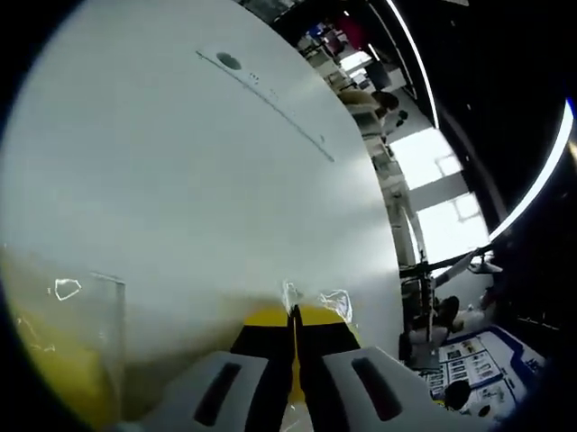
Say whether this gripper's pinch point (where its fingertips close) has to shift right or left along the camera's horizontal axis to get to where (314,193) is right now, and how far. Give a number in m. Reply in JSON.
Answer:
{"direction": "right", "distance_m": 0.031}

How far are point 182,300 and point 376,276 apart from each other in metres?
0.361

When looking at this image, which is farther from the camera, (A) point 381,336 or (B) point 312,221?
(A) point 381,336

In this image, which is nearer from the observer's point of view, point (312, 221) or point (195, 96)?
point (195, 96)

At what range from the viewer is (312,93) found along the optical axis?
427 millimetres

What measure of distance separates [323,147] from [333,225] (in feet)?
0.502

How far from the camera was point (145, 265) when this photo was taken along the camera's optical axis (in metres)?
0.075

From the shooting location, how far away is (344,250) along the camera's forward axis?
0.262 metres

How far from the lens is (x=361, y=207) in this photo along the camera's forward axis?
394 mm

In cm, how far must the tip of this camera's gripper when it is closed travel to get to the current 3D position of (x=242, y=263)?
3.6

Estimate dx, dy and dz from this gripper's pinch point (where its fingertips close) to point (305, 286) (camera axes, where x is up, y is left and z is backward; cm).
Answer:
(-1.6, -1.5, -4.7)

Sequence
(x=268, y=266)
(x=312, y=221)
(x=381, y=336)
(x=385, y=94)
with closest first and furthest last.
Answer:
(x=268, y=266) → (x=312, y=221) → (x=381, y=336) → (x=385, y=94)

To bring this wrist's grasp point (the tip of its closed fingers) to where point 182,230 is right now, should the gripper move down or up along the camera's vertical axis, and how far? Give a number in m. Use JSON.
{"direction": "up", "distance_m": 0.042}

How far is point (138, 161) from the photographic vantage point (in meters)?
0.084

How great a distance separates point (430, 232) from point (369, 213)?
4.504 m

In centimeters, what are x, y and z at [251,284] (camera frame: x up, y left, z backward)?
(-4.8, 2.9, -12.6)

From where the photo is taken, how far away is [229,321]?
102mm

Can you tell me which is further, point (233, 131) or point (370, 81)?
point (370, 81)

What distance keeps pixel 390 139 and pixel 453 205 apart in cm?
269.5

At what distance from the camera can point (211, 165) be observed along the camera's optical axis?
130 mm

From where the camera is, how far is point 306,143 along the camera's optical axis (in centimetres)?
27.7

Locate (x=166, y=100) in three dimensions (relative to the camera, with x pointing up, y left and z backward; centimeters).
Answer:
(9.1, 9.9, -10.5)

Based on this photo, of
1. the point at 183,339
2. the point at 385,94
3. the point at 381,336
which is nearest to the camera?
the point at 183,339

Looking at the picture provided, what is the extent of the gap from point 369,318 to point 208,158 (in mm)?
322

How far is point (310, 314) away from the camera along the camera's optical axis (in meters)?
0.090

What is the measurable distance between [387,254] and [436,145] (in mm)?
5512

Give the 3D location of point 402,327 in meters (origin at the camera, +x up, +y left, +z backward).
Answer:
(-0.375, -0.372, -0.483)
